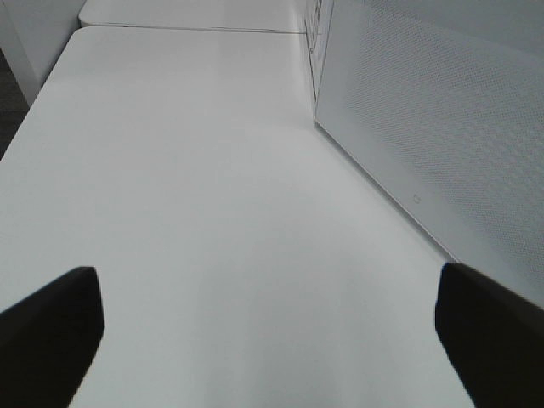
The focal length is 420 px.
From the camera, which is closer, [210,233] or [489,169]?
[489,169]

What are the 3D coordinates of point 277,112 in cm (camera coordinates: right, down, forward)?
(0.9, -9.4, 54.2)

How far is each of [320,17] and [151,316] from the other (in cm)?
38.0

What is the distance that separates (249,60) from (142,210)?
0.985 feet

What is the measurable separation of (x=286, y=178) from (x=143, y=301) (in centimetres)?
19.6

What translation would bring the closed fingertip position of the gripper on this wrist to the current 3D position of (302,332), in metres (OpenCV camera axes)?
(0.026, 0.089, 0.225)

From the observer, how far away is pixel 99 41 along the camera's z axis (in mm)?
640

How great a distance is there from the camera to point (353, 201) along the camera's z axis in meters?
0.45

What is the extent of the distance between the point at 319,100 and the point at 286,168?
0.10 meters

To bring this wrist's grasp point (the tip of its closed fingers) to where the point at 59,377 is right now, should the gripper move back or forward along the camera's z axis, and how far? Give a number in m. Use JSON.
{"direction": "back", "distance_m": 0.023}

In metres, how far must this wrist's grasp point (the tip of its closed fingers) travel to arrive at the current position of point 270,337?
0.24

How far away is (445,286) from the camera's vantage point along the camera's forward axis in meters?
0.12

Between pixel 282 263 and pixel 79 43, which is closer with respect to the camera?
pixel 282 263

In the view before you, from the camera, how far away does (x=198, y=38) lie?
655mm

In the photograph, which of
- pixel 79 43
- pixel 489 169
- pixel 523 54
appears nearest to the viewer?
pixel 523 54

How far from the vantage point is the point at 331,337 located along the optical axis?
34.4 cm

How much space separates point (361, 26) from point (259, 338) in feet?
0.97

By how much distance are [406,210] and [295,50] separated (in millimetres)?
329

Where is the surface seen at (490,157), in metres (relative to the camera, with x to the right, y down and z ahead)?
(0.167, -0.021, 0.320)

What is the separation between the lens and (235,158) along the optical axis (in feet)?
1.58

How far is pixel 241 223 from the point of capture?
16.54 inches

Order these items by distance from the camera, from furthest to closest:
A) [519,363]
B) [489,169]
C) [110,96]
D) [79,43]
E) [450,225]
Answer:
[79,43], [110,96], [450,225], [489,169], [519,363]

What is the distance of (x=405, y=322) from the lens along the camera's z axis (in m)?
0.36

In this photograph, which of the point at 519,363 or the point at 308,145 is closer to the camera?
the point at 519,363

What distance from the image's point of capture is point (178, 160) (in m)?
0.48

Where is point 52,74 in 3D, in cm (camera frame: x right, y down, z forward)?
(-29.8, -15.2, 57.8)

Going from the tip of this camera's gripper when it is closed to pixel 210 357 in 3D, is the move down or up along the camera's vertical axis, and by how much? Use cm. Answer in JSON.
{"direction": "down", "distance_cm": 10.2}
